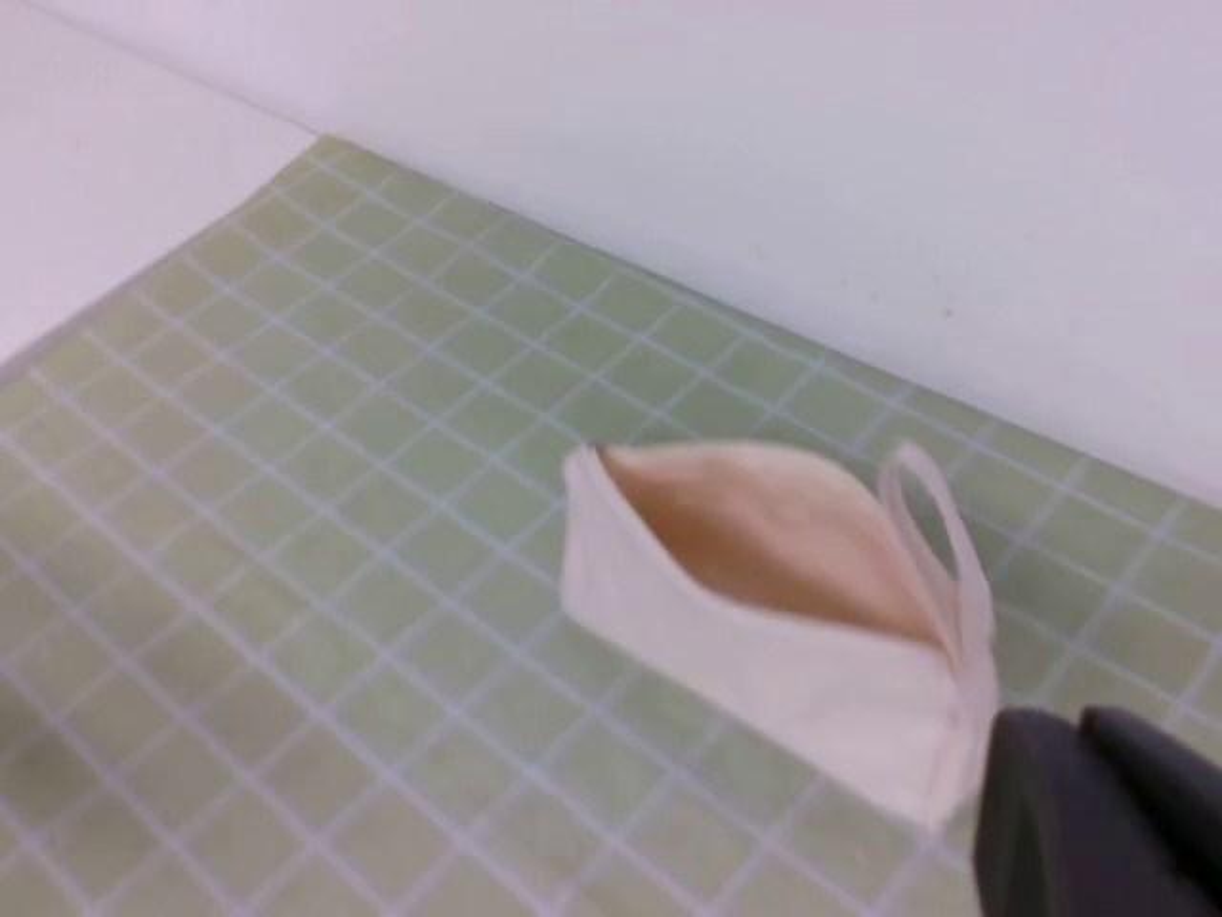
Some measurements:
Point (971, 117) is 16.0 cm above the work surface.
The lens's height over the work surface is 46.5 cm.
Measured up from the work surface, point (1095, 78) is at 19.2 cm.
